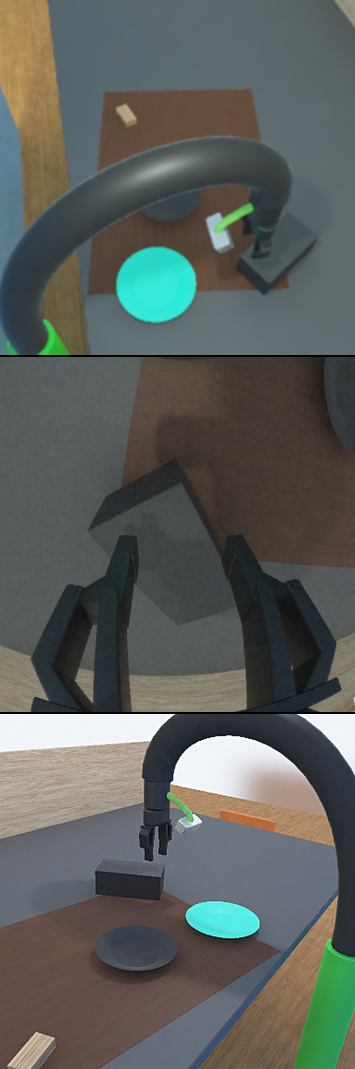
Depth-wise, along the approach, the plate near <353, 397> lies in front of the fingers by 11.1 centimetres.
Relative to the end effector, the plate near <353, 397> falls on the right.
